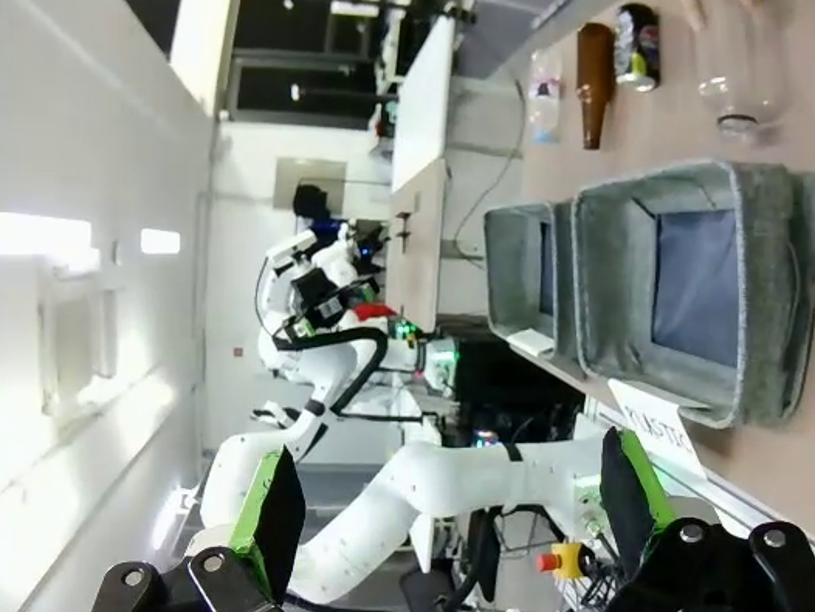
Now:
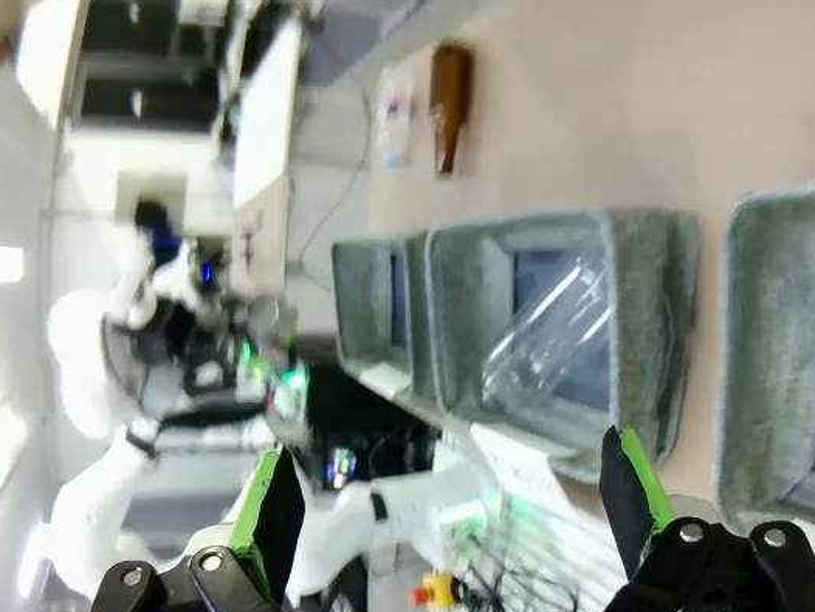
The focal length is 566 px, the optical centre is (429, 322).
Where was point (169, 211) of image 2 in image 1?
[328, 196]
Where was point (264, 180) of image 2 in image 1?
[421, 163]
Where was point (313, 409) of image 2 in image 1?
[461, 385]
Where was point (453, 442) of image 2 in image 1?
[594, 412]
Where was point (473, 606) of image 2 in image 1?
[598, 575]
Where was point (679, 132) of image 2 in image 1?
[804, 95]
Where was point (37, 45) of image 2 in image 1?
[191, 36]
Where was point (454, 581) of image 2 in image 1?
[582, 549]
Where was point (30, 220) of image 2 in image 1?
[187, 201]
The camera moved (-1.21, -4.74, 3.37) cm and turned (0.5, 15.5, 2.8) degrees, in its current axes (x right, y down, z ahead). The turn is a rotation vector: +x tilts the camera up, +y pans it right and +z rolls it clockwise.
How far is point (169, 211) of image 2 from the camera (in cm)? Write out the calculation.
Match in image 1: (328, 196)
Lens distortion: too large to triangulate
Estimated depth ≈ 487.3 cm
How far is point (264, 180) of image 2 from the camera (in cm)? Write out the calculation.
Match in image 1: (421, 163)
Lens distortion: too large to triangulate
Estimated depth ≈ 222.1 cm
